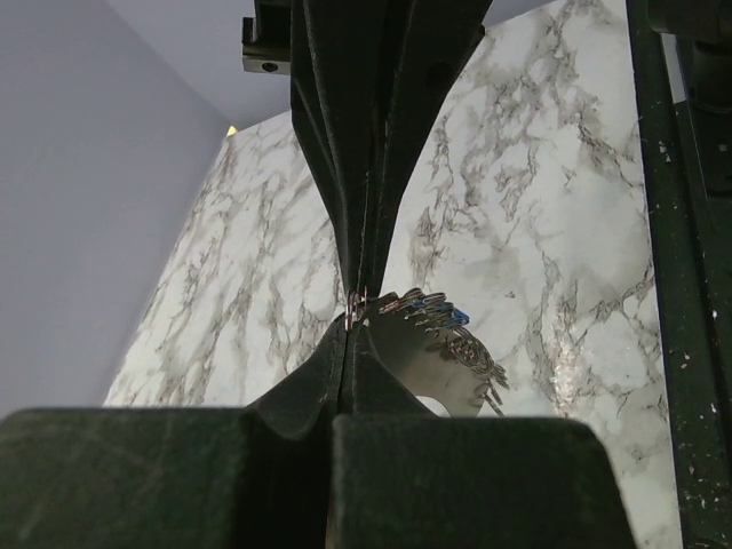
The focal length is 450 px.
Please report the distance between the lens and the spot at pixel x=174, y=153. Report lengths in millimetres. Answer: 819 mm.
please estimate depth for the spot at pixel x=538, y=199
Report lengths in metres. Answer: 0.423 m.
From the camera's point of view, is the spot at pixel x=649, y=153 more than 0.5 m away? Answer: No.
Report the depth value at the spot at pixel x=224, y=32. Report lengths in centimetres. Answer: 74.9 cm.
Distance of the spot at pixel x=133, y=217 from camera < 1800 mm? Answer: Yes.
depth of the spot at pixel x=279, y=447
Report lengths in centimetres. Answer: 4.3 cm.
